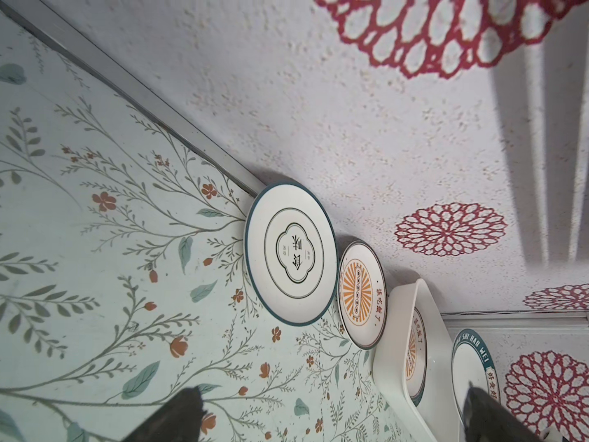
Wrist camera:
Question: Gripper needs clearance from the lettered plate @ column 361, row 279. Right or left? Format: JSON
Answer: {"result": "left"}

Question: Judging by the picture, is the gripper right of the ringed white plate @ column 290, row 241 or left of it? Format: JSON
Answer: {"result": "right"}

